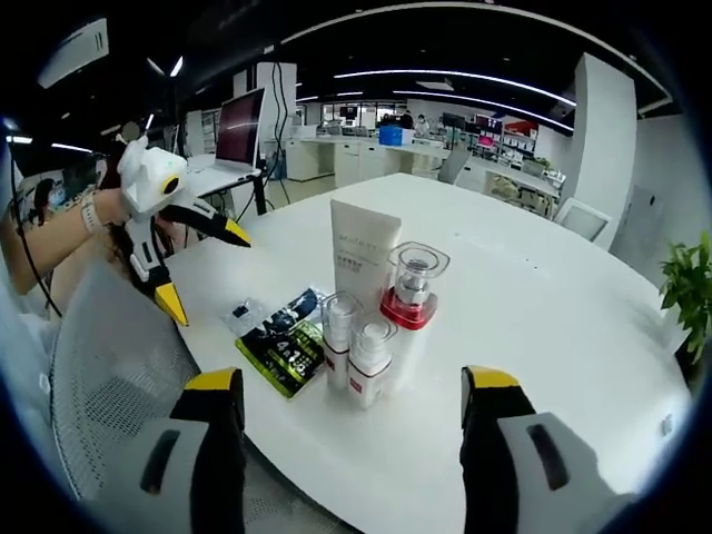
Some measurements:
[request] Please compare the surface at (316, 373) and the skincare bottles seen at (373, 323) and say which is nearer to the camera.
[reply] The skincare bottles seen at (373, 323).
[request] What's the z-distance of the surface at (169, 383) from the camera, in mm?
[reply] ~199 millimeters.
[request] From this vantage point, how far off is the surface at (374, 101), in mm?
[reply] ~4666 millimeters.
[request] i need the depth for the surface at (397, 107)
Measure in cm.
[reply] ~469.7 centimeters.
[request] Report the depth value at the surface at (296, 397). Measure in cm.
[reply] ~22.0 centimeters.
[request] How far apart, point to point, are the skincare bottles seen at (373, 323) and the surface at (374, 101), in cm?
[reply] ~607.6 centimeters.
